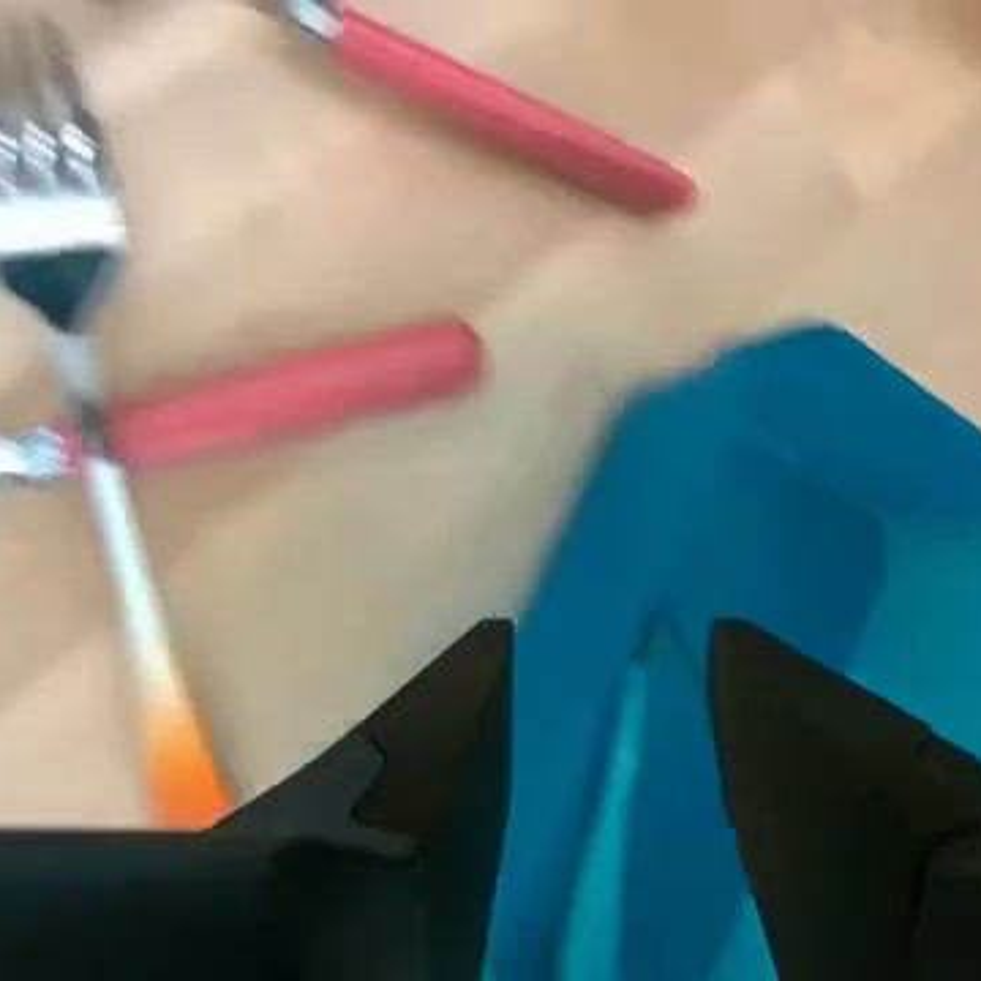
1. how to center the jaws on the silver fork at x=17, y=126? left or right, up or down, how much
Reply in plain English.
To center the silver fork at x=17, y=126 on the tool axis, the gripper moves 11.3 cm to the left and 6.6 cm up.
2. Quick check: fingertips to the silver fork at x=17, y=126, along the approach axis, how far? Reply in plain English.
The forward offset of the silver fork at x=17, y=126 from the gripper's fingertips along the gripper's axis is 9.4 cm.
